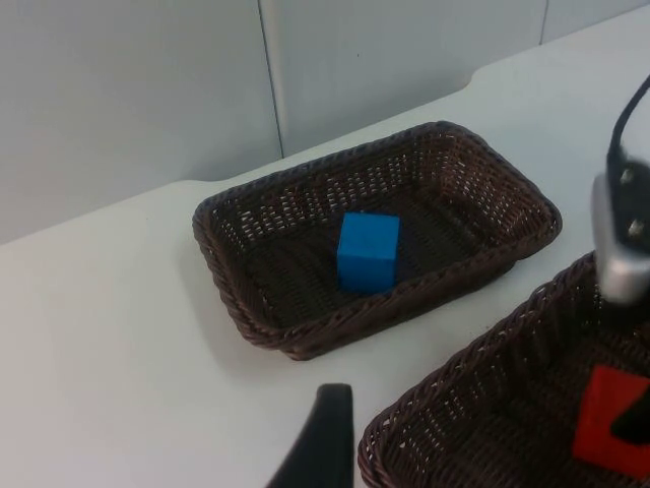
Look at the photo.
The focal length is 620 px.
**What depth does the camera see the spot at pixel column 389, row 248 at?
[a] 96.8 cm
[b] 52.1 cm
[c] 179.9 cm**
b

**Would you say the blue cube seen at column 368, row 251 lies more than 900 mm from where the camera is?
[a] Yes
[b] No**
b

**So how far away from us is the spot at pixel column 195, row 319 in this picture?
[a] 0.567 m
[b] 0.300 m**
a

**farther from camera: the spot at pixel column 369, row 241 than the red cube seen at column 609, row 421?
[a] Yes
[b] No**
a

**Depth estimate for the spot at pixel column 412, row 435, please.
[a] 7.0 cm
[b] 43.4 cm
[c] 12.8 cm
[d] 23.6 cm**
b

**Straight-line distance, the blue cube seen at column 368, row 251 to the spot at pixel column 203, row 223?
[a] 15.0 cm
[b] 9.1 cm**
a

